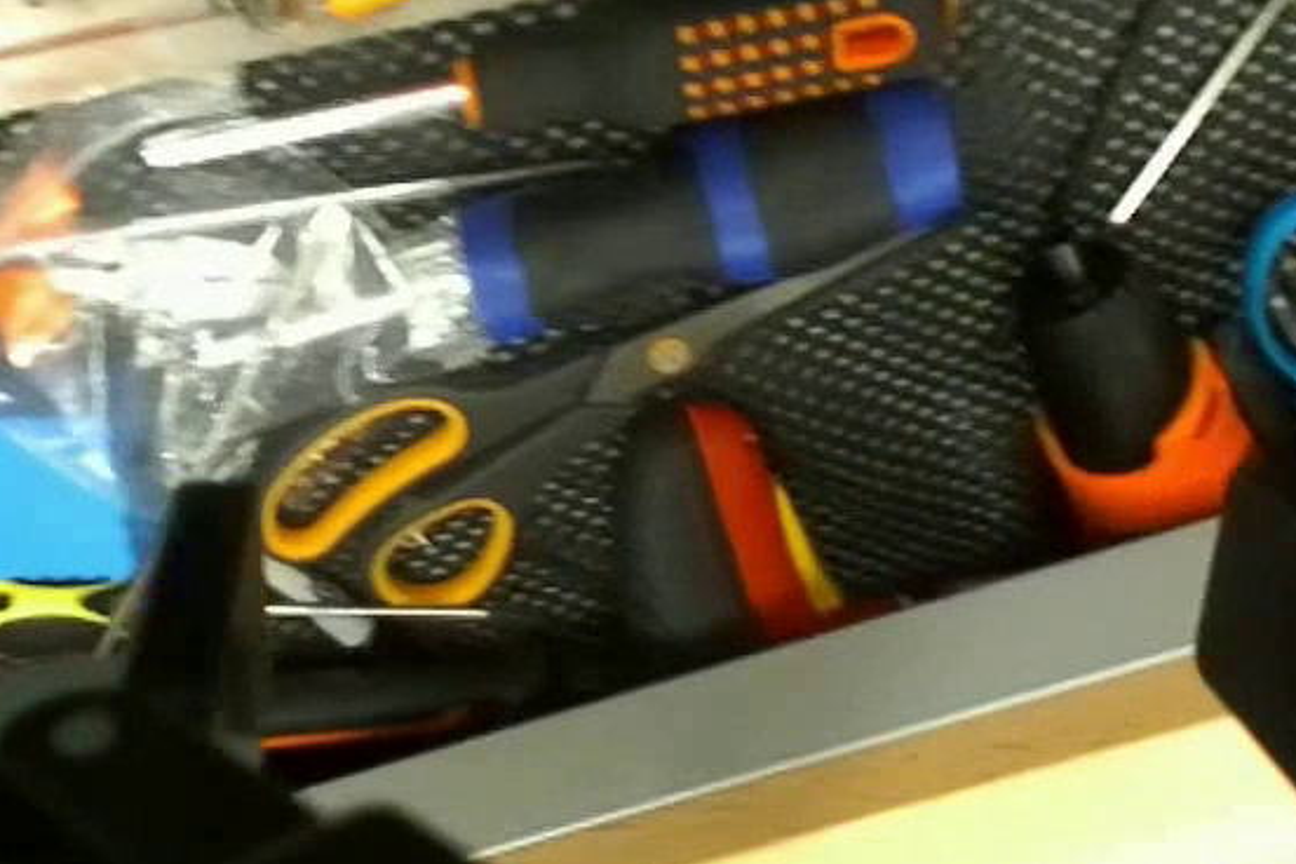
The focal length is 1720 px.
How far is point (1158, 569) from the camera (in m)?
0.428
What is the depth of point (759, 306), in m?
0.447
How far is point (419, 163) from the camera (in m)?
0.418
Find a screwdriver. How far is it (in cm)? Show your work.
Pixel: (794, 31)
Opposite edges: (141, 161), (949, 0)
Size in pixels = sqrt((949 - 141)^2 + (161 - 0)^2) = 824 px
Real size: about 18.5 cm
Depth = focal length * real size / size in pixels = 1720 * 18.5 / 824 = 38.6 cm
